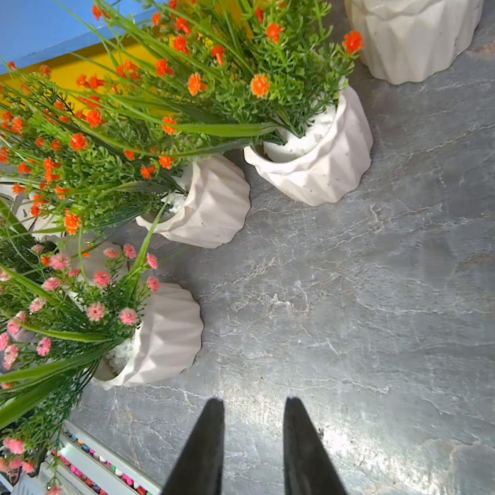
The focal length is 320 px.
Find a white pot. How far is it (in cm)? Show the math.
Location: (415, 30)
Opposite edges: (351, 23), (477, 23)
Size in the image = 477 - 351 = 126 px
Real size ~ 8.7 cm
Distance from the camera = focal length * real size / size in the image = 320 * 8.7 / 126 = 22.1 cm
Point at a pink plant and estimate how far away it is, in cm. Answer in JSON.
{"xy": [98, 310], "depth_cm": 19.9}
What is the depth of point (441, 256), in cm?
23.2
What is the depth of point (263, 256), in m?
0.305
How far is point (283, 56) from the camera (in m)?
0.154
